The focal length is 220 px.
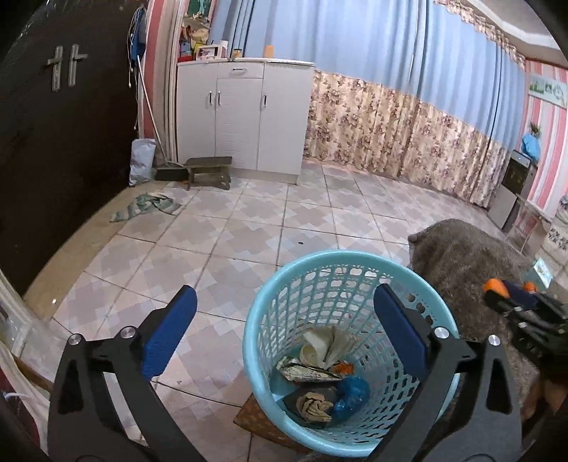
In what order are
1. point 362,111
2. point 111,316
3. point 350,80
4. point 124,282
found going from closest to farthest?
point 111,316 → point 124,282 → point 350,80 → point 362,111

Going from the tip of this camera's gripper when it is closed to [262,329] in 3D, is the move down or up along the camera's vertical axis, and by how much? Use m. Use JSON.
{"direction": "down", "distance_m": 0.074}

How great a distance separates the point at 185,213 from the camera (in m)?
1.18

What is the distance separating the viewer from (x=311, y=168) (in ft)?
6.61

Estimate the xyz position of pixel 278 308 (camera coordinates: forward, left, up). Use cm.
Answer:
(25.8, 0.6, -10.1)

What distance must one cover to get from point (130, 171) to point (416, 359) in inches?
72.27

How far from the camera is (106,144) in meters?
1.04

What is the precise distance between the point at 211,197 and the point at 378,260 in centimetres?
126.5

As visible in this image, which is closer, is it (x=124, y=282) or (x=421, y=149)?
(x=124, y=282)

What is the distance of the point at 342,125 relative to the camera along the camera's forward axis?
1928 millimetres

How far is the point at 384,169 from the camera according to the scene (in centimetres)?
212.5

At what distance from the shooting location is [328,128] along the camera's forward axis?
1.96m

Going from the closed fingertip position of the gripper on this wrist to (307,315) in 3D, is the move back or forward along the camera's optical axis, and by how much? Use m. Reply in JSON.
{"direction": "forward", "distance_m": 0.198}

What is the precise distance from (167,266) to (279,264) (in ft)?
1.64

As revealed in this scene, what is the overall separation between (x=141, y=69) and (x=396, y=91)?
2219 millimetres

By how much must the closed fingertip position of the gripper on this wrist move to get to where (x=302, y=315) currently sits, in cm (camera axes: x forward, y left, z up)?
(18.9, -3.0, -10.1)

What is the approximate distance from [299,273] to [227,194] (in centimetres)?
125.6

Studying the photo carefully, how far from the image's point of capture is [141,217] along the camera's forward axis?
3.607ft

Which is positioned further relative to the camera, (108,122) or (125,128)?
(125,128)

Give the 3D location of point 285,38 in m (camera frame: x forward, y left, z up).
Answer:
(1.386, -0.020, 1.625)

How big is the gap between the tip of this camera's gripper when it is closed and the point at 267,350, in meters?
0.18

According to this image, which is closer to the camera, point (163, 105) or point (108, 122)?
point (108, 122)

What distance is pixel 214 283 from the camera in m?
0.82

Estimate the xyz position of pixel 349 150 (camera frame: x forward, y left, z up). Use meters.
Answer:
(2.065, -0.673, 0.768)

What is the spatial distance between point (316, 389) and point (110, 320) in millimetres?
761

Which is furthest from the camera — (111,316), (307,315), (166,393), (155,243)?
(155,243)

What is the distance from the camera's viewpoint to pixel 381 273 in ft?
0.93
